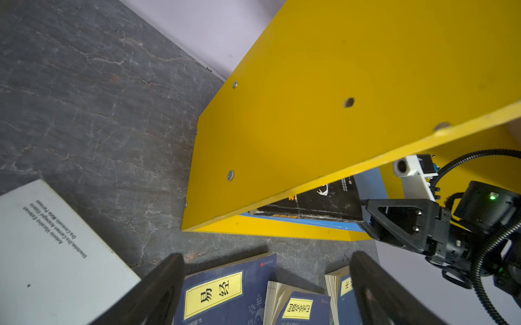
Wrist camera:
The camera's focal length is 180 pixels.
<question>In a horizontally flipped copy of this image, which side of the navy book at [339, 282] would the yellow label at [210, 293] be on, left or right?</question>
<answer>right</answer>
<question>Suppose a robot labels objects in order along a horizontal pass, and the yellow label at [210, 293] gets an earlier label than the navy book at [339, 282]. Did it start at the right or left?</question>
<answer>left</answer>
